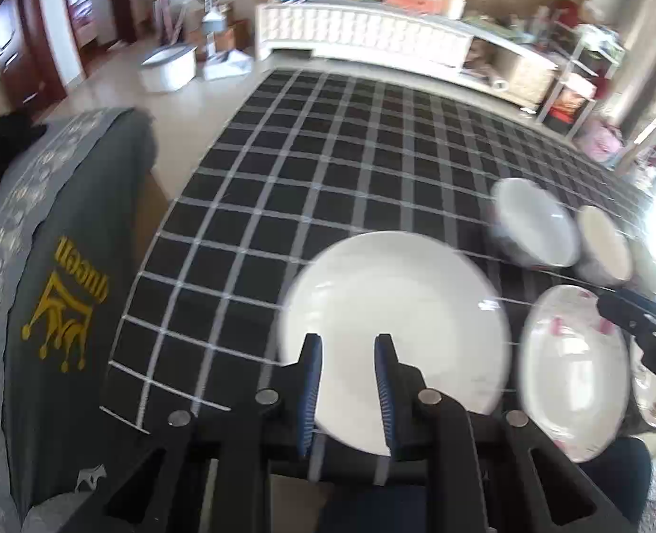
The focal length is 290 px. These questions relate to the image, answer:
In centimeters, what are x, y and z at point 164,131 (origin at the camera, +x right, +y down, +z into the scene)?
(-72.2, -58.2, 102.1)

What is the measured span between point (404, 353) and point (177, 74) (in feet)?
5.24

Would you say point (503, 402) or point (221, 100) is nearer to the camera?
point (503, 402)

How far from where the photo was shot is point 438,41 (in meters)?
1.12

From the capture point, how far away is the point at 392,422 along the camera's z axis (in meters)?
0.07

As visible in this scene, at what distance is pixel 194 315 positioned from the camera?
23.8 cm

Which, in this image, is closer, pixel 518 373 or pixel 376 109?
pixel 518 373

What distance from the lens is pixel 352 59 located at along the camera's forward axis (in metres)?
1.32

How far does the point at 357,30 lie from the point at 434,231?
1481mm

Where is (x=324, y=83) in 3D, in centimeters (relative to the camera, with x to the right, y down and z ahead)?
(-1.1, -31.9, 43.3)

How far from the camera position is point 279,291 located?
255 mm

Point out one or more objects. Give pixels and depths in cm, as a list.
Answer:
- plain white plate (404,308): 23.4 cm
- black checked tablecloth (342,174): 32.6 cm

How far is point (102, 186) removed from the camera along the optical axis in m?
0.37

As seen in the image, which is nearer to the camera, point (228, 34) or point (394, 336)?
point (394, 336)

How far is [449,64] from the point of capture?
1.23 metres

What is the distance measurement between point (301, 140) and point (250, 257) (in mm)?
179

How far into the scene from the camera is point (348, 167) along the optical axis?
33.2 centimetres

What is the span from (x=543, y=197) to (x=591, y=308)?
14.7 cm
